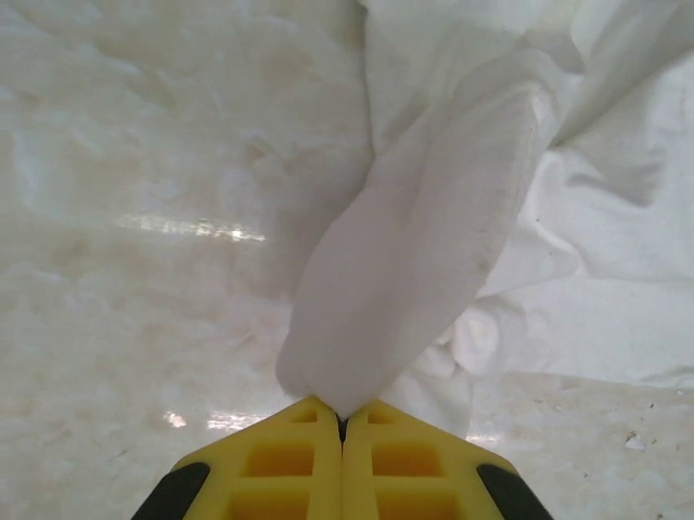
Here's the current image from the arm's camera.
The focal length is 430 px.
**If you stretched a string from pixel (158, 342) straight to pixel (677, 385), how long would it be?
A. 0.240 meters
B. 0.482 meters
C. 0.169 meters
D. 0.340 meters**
D.

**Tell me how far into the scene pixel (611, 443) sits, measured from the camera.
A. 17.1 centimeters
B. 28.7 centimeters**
B.

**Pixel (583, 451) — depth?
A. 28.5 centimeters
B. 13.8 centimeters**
A.

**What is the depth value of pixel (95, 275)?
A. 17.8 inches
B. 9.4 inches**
B.

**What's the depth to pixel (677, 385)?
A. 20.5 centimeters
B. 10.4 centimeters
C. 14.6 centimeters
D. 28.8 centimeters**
D.

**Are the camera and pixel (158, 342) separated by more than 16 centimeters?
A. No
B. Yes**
B.

